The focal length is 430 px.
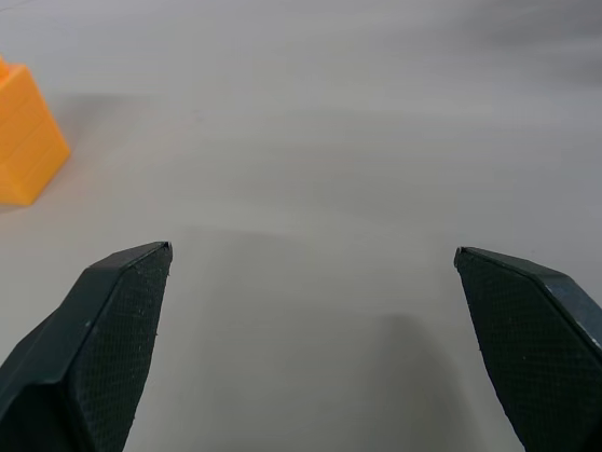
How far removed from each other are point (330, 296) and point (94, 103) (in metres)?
0.16

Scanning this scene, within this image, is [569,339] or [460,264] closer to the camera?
[569,339]

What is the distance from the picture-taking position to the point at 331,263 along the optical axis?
0.399 feet

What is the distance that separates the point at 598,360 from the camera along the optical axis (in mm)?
61

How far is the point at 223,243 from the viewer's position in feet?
0.42

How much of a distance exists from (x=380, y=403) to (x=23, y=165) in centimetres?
14.3

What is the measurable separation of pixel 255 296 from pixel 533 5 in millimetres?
241

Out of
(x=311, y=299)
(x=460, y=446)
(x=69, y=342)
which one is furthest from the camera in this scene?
(x=311, y=299)

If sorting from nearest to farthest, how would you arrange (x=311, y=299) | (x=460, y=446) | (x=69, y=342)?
1. (x=69, y=342)
2. (x=460, y=446)
3. (x=311, y=299)

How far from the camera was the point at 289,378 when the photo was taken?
0.10 metres

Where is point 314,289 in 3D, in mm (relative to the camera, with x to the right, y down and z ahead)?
(4, 17, 116)

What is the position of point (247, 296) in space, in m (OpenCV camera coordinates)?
(-0.014, 0.019, 0.113)

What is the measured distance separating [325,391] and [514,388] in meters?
0.04

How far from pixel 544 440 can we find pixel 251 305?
68 mm

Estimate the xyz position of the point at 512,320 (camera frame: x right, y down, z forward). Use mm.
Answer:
(38, 17, 76)

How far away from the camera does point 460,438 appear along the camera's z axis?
0.274 ft

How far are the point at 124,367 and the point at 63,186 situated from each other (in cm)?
11.3

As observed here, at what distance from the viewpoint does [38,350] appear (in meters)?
0.06

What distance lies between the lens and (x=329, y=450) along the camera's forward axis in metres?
0.09

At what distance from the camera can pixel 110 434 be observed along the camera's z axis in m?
0.06

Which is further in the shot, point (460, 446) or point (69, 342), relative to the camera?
point (460, 446)

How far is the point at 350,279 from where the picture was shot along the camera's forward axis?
117 mm

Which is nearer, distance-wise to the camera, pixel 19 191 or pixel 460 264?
pixel 460 264
